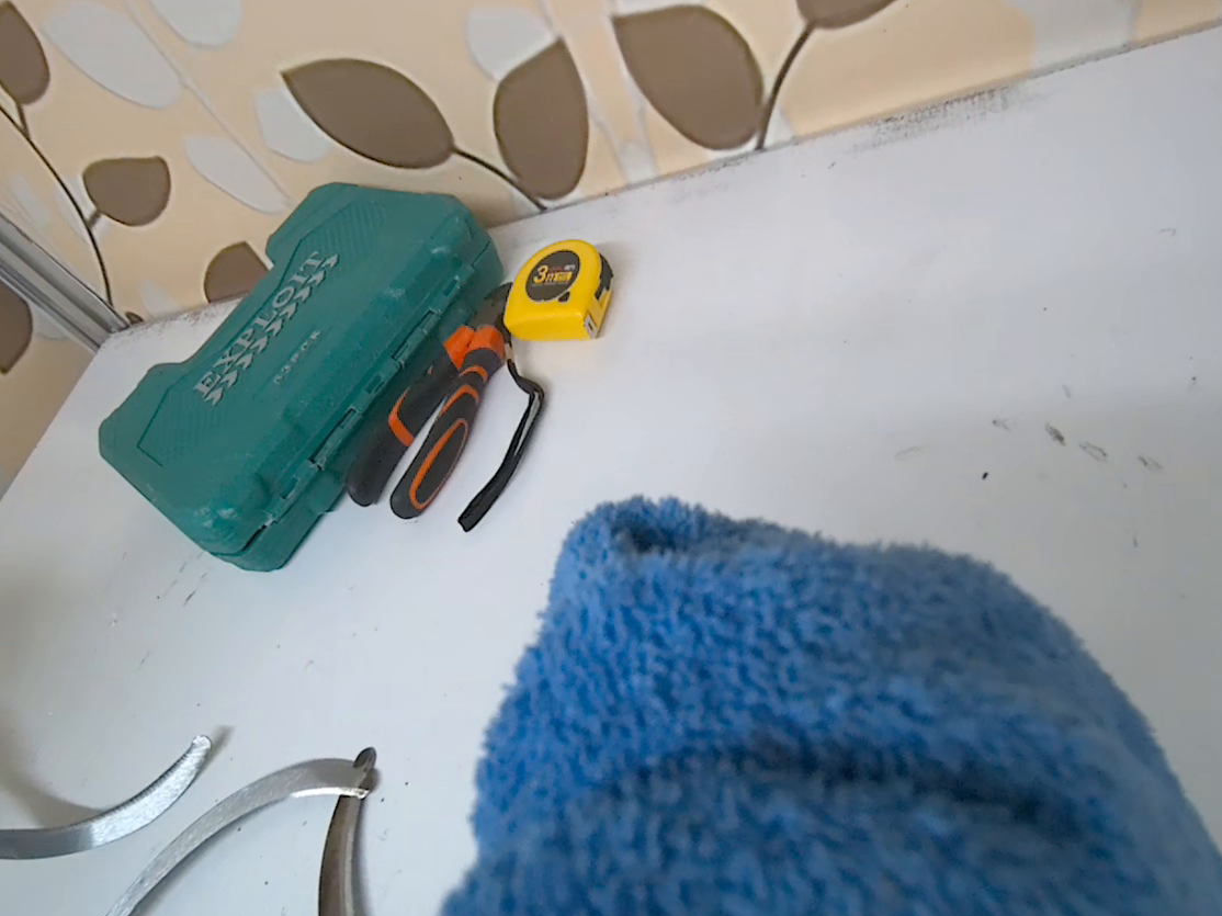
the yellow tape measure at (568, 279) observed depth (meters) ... 0.42
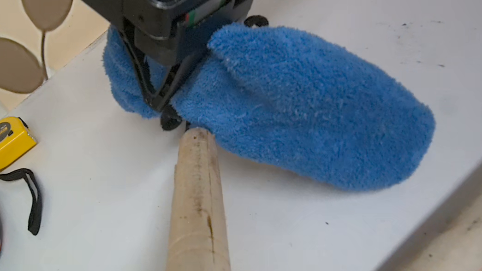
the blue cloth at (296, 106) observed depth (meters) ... 0.15
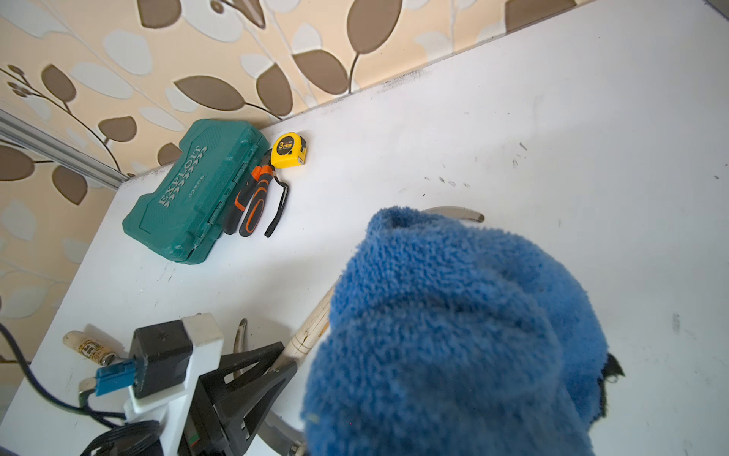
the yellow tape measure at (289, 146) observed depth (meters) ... 0.43
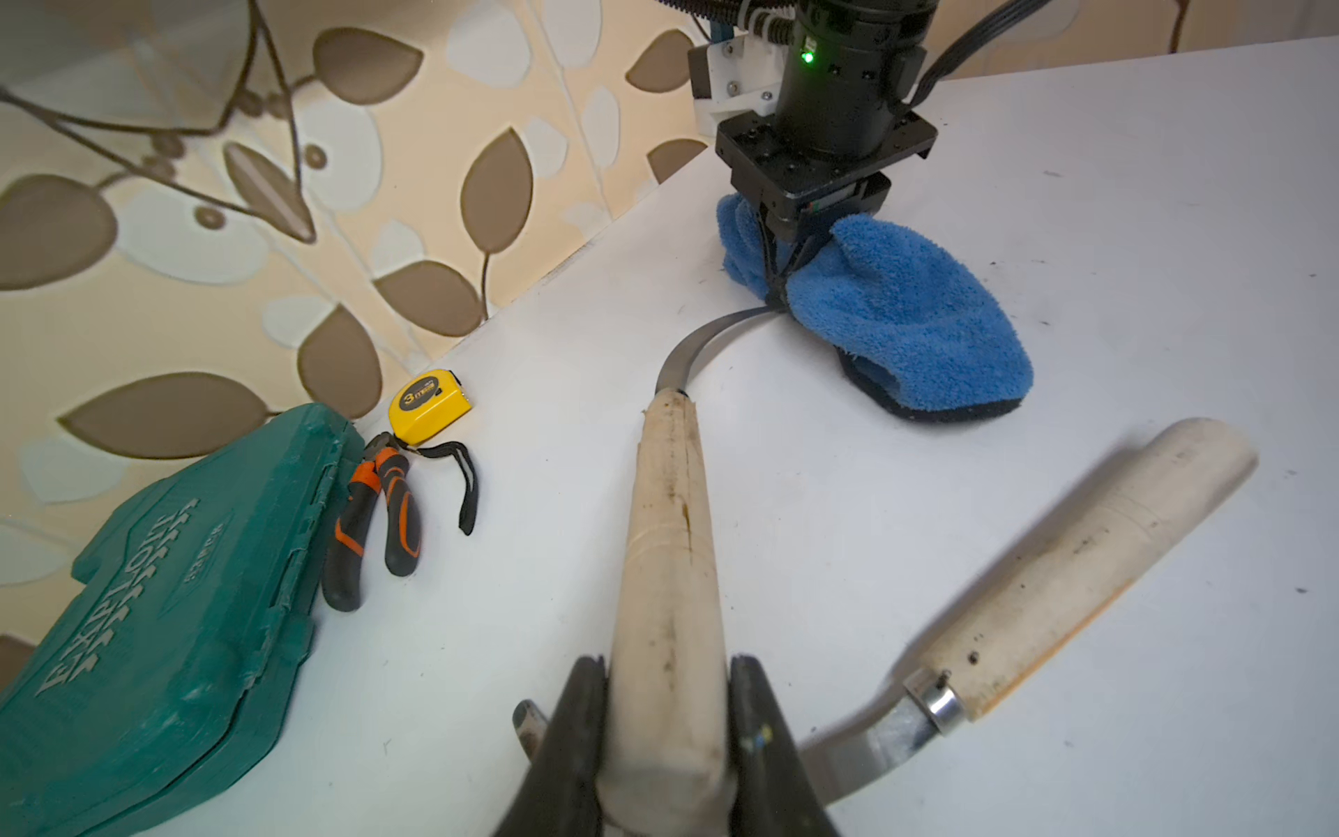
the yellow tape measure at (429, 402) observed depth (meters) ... 0.36
